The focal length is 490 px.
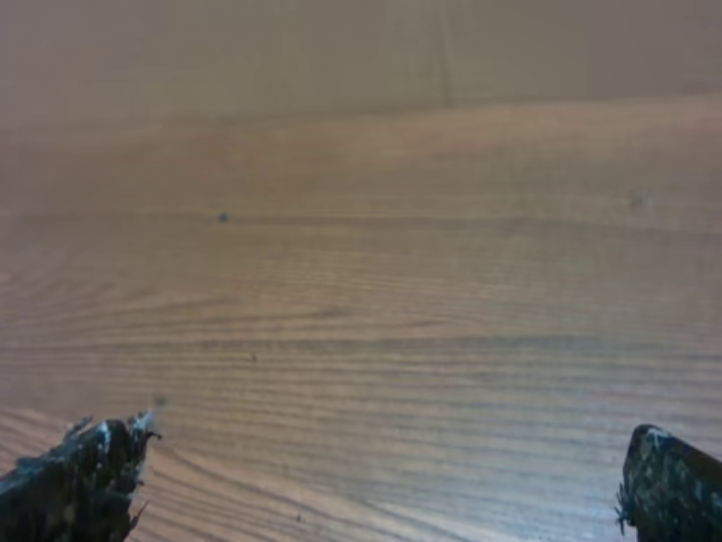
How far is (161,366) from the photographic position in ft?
1.229

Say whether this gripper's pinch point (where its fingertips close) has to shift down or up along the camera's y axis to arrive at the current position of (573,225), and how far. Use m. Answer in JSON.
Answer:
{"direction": "up", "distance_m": 0.068}

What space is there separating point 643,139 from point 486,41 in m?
0.161

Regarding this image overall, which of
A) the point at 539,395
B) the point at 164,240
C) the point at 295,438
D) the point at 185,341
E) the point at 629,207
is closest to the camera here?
the point at 539,395

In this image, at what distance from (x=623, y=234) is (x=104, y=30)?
58.4 centimetres

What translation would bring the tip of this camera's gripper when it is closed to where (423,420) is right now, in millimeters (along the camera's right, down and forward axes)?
(32, 54, 193)

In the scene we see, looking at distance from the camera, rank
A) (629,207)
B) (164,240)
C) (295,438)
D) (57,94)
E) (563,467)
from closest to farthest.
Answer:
(563,467) < (295,438) < (629,207) < (164,240) < (57,94)

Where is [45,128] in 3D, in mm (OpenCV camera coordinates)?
(-462, -209, 740)

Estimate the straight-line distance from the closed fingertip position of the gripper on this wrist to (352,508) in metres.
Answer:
0.198

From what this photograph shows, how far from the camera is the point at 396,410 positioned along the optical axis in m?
0.297

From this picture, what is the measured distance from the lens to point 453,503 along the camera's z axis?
0.254 metres

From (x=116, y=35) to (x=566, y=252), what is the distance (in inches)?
21.39

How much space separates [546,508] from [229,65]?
0.520m

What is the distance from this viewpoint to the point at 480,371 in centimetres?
29.7

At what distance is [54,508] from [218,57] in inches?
21.74

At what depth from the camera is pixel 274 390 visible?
33.1cm

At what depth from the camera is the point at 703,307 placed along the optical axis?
0.280 m

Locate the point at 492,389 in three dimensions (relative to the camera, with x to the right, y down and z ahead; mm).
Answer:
(79, 70, 287)

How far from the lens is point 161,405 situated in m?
0.350

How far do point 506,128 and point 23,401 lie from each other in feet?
1.511

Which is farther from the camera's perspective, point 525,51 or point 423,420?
point 525,51

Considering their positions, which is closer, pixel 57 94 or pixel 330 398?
pixel 330 398

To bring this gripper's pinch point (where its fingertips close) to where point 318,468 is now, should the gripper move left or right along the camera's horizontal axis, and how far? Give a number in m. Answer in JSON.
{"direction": "left", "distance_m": 0.030}

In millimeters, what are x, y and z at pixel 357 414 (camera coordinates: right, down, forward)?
(-2, 89, 303)

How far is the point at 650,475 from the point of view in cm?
8.3

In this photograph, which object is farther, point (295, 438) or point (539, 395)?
point (295, 438)

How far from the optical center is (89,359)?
0.401m
